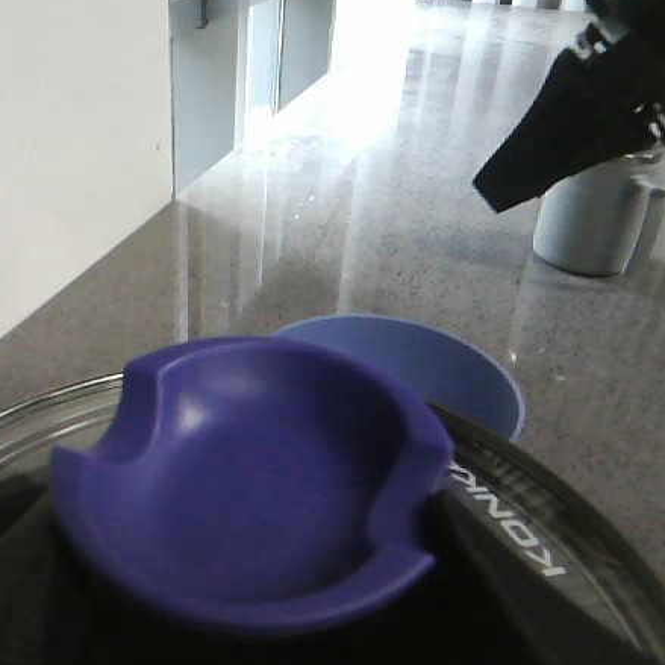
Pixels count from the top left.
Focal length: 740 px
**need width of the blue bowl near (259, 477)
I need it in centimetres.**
About 5.5 centimetres across.

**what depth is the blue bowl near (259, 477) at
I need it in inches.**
Looks like 4.9 inches.

